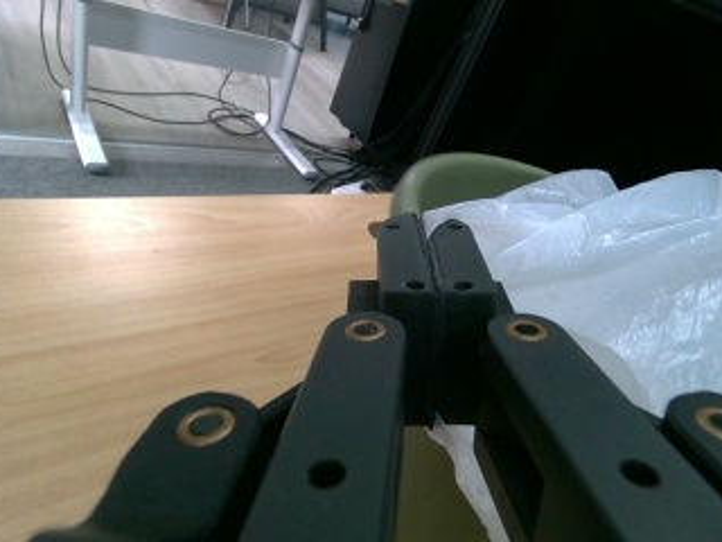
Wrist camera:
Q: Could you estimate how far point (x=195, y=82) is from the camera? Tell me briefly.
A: The camera's distance to point (x=195, y=82) comes out to 227.9 cm.
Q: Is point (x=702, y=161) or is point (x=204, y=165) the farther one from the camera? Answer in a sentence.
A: Ranking point (x=702, y=161) and point (x=204, y=165) by depth, the farther comes out as point (x=204, y=165).
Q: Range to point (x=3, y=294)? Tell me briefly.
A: Along the camera's viewing axis, point (x=3, y=294) is 32.9 cm out.
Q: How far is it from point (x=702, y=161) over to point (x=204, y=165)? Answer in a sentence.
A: The segment joining point (x=702, y=161) and point (x=204, y=165) has a length of 150.6 cm.
